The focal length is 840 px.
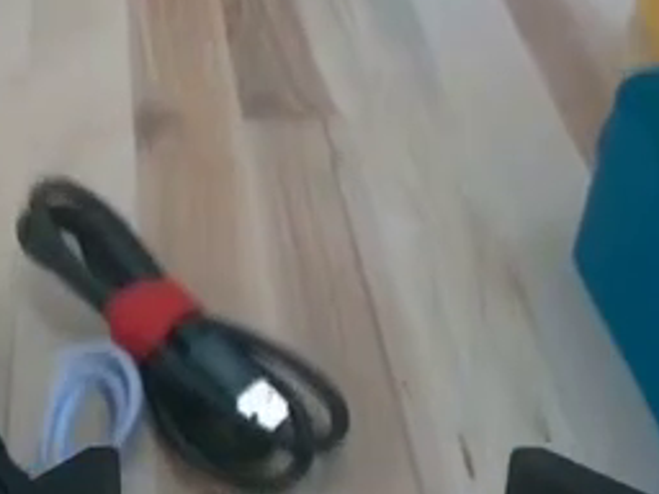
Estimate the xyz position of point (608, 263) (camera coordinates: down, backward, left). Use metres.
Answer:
(0.006, -0.283, -0.089)

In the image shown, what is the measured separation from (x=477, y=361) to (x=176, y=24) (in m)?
0.210

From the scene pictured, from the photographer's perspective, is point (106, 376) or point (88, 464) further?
point (106, 376)

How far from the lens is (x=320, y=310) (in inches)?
11.29

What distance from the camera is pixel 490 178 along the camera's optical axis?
13.27 inches

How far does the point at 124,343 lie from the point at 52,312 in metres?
0.042

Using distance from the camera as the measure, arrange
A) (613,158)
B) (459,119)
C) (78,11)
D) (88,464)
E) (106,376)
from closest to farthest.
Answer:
(88,464)
(106,376)
(613,158)
(459,119)
(78,11)

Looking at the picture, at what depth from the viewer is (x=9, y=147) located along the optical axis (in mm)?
323

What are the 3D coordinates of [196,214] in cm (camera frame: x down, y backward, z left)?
(-1.1, -30.9, 4.9)

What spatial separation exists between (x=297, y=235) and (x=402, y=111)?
0.270ft

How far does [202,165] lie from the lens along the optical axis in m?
0.327

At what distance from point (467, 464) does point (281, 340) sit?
7.1cm

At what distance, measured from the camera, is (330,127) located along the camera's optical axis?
34.8 centimetres

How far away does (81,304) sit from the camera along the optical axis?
27.7 cm

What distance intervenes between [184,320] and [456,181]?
0.437ft

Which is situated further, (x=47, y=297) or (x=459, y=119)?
(x=459, y=119)

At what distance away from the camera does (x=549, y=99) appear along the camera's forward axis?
0.372 metres

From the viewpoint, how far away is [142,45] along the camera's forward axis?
373mm

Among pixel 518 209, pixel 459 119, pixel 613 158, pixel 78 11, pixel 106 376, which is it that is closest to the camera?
pixel 106 376

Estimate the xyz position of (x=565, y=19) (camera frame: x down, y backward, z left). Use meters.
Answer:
(-0.103, -0.411, -0.106)

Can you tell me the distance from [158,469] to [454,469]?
0.291 ft

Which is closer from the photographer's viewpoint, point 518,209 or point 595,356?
point 595,356

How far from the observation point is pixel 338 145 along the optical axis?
34.2 centimetres
